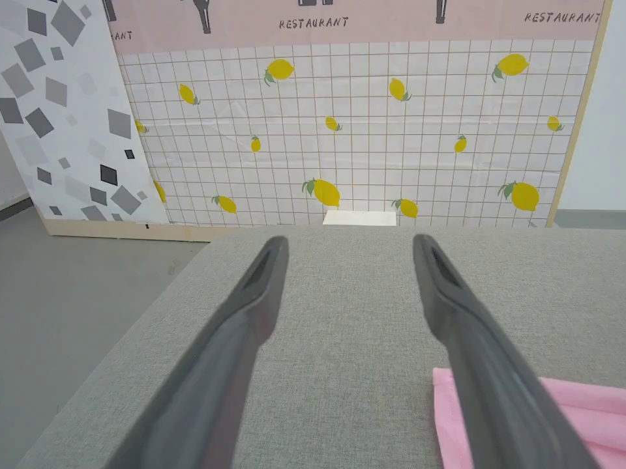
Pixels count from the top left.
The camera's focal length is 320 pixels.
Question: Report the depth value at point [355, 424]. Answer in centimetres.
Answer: 22.0

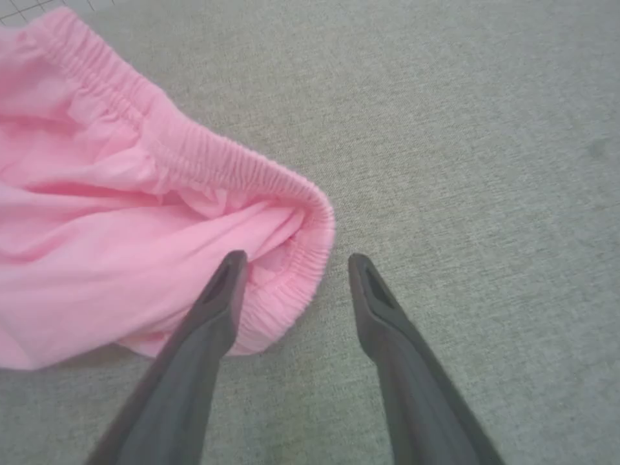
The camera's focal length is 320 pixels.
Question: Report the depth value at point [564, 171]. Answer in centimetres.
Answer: 15.7

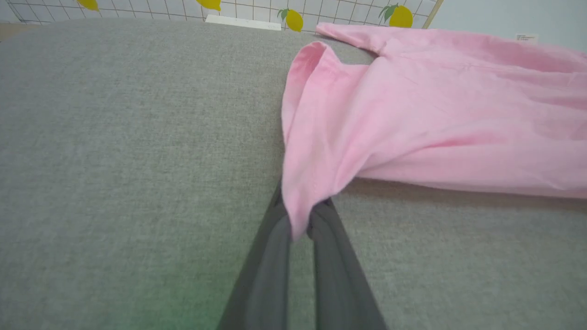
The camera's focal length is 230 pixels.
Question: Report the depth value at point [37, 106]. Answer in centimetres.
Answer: 12.7

